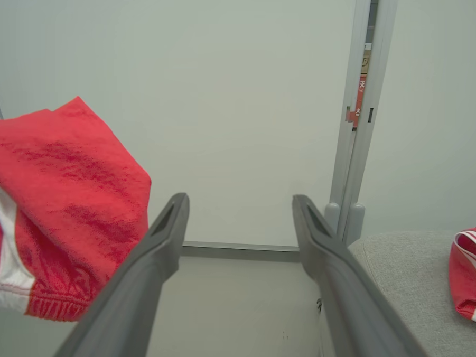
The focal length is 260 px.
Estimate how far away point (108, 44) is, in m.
0.627
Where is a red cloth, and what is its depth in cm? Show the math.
Location: (37, 235)
Edges: (18, 117), (71, 320)
Apparent size = √((71 − 18)² + (320 − 117)²) = 210 px
Actual size ≈ 13.7 cm
Depth = focal length × actual size / apparent size = 260 × 13.7 / 210 = 17.0 cm
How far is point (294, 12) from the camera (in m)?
0.561
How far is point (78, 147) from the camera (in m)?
0.180
